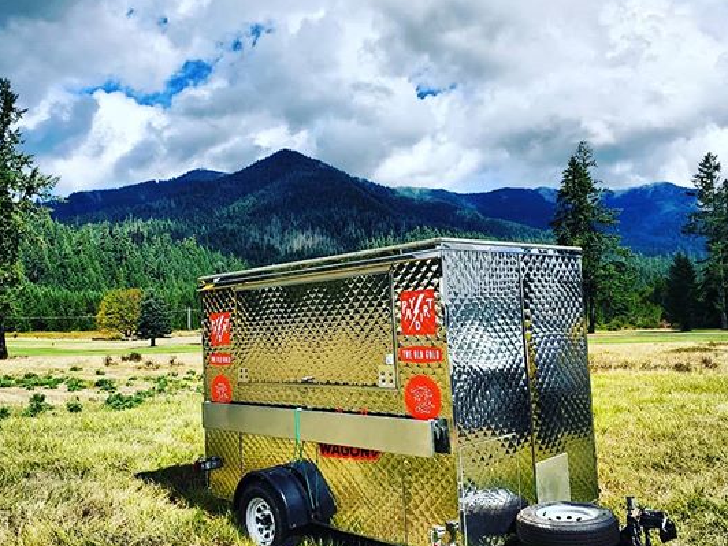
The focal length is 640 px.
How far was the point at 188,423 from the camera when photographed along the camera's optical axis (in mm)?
13030

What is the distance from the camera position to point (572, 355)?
628 centimetres

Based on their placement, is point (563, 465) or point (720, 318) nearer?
point (563, 465)

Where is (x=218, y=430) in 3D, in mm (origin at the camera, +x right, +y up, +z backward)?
(-1694, -1829, -7344)

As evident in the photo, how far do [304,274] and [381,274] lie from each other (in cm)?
108

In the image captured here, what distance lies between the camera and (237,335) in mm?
7189

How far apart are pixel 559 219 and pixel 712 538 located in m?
57.6

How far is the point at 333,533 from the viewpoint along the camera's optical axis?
252 inches

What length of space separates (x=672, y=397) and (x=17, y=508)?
12.6 metres

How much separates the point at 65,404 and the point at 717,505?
1601 centimetres

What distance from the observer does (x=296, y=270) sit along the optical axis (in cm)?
645

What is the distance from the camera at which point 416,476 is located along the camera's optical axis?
5.17 metres

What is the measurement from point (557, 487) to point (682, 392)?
35.0 ft

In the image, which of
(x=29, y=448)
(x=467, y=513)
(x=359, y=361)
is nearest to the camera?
(x=467, y=513)

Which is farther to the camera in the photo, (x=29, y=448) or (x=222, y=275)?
(x=29, y=448)

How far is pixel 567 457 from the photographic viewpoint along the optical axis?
19.8 ft

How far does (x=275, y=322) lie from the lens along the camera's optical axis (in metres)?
6.72

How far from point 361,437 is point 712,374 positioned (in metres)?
16.0

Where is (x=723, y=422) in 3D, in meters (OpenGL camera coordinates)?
(6.02, -2.50, -10.84)

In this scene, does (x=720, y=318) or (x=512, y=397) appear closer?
(x=512, y=397)

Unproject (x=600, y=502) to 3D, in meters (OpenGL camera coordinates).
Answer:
(2.58, -2.52, -7.02)

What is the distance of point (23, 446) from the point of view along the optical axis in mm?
10612

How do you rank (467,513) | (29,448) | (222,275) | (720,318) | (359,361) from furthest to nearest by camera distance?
(720,318), (29,448), (222,275), (359,361), (467,513)
